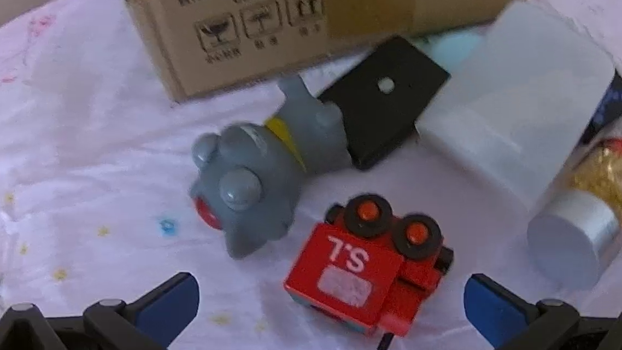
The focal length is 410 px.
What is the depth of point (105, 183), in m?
0.198
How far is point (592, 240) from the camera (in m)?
0.128
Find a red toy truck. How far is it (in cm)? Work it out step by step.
Location: (368, 268)
Opposite edges: (314, 229), (427, 297)
Apparent size = sqrt((427 - 314)^2 + (297 - 229)^2) = 132 px
Actual size ≈ 4.9 cm
Distance from the camera = focal length * actual size / apparent size = 410 * 4.9 / 132 = 15.2 cm
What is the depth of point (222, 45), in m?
0.203
